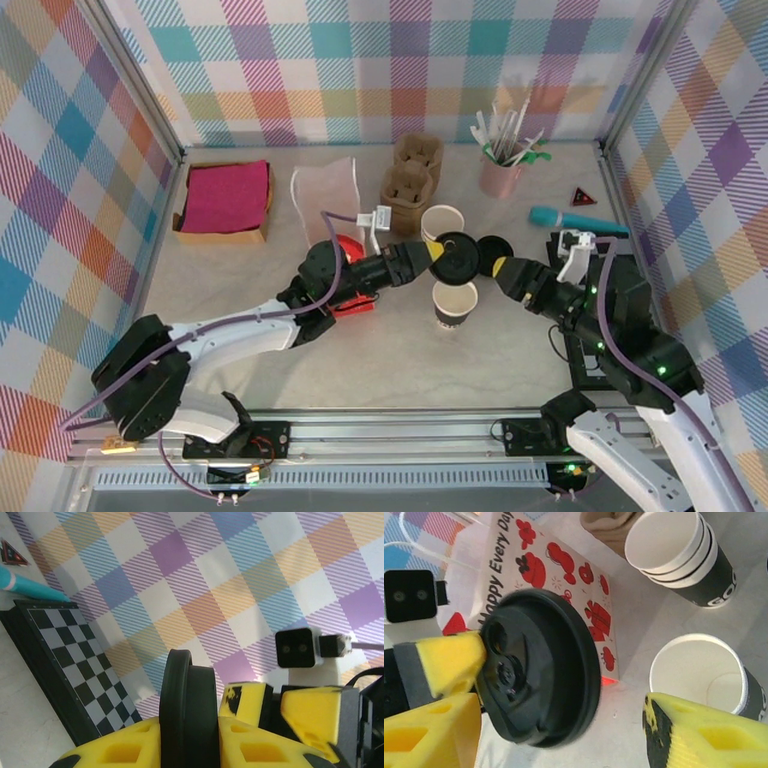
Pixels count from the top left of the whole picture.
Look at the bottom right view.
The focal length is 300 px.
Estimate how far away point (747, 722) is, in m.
0.069
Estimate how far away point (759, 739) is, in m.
0.062
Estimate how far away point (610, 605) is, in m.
0.537
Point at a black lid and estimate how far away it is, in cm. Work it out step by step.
Location: (537, 667)
Edge pixels: (533, 745), (546, 591)
Span in pixels = √((546 − 533)² + (745 − 591)²) = 155 px
Actual span ≈ 7.8 cm
Distance from the camera = focal length × actual span ÷ span in pixels = 300 × 7.8 ÷ 155 = 15.1 cm
